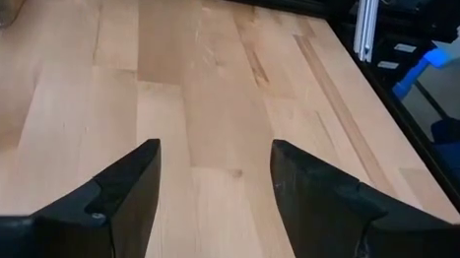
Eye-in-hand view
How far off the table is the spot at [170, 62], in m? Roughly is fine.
around 0.00 m

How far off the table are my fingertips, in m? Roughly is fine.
around 0.15 m

